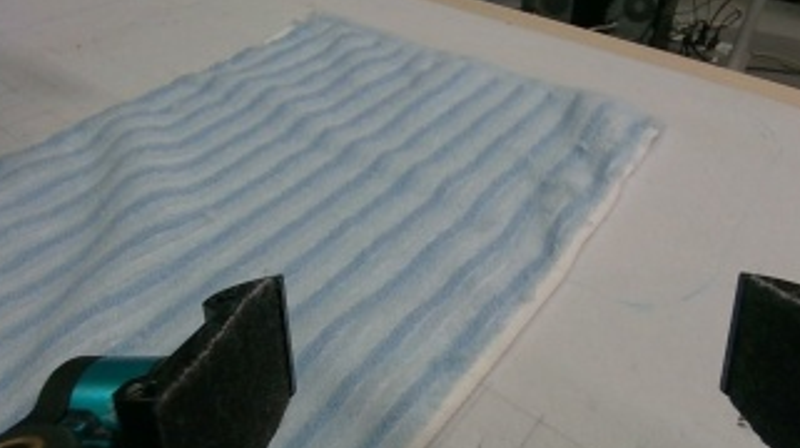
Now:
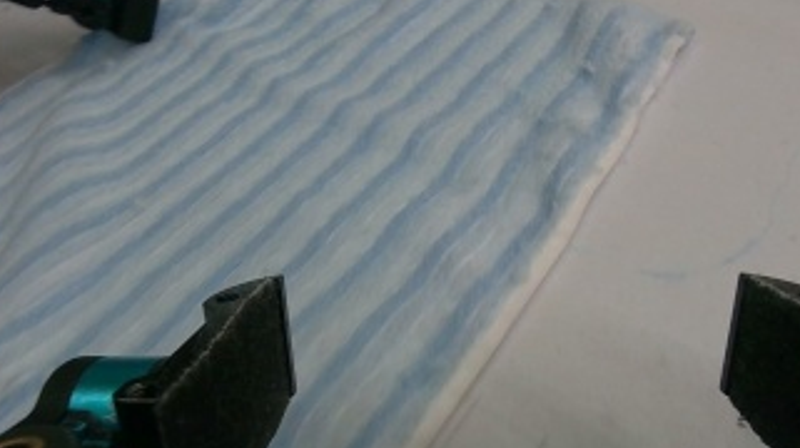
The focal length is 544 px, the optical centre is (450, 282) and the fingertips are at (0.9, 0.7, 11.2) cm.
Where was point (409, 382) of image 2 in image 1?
[440, 365]
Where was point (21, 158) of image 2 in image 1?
[100, 170]
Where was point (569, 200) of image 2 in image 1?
[567, 243]
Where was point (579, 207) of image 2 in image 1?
[574, 250]
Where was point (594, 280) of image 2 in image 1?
[584, 304]
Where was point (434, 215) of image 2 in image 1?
[460, 246]
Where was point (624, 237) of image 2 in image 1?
[608, 275]
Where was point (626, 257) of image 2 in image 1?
[609, 290]
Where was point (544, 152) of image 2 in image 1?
[547, 206]
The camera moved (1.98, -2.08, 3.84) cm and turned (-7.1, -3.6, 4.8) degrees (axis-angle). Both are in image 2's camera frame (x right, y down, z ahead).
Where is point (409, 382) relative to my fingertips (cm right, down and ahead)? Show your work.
Match in image 1: (440, 365)
Lens distortion: small
Without the rotation = (440, 365) rotated by (7.1, 3.6, -4.8) degrees = (478, 296)
Parallax in y = 296 − 382 = -86 px
Pixels from centre = 296 − 282 = 14 px
Depth = (focal length × move down − pixels from centre × move ahead) / parallax = (544 × (-2.08) − 14 × 3.84) / (-86) = (-1131.52 − 53.76) / (-86) = -1185.28 / (-86) = 13.8 cm
Right of the camera = (x − centre x) × depth / focal length = (409 − 450) × 13.8 / 544 = -1.0 cm
Down from the camera = (y − centre y) × depth / focal length = (382 − 282) × 13.8 / 544 = 2.5 cm
From the fingertips = (right, down, depth) − fingertips = (-1.0, 2.5, 13.8) − (0.9, 0.7, 11.2) = (-1.9, 1.8, 2.6) cm
Between the fingers? no
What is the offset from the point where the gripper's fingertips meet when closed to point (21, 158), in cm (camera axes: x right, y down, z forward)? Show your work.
Match in image 1: (100, 170)
Lens distortion: small
Without the rotation = (100, 170) rotated by (7.1, 3.6, -4.8) degrees = (126, 132)
Parallax in x = 126 − 21 = 105 px
Pixels from centre = 126 − 450 = -324 px
Depth = (focal length × move right − pixels from centre × move ahead) / parallax = (544 × 1.98 − (-324) × 3.84) / 105 = (1077.12 − (-1244.16)) / 105 = 2321.28 / 105 = 22.1 cm
Right of the camera ≈ -17.6 cm
Down from the camera ≈ -5.1 cm
From the fingertips = (right, down, depth) − fingertips = (-17.6, -5.1, 22.1) − (0.9, 0.7, 11.2) = (-18.5, -5.8, 10.9) cm
Between the fingers? no
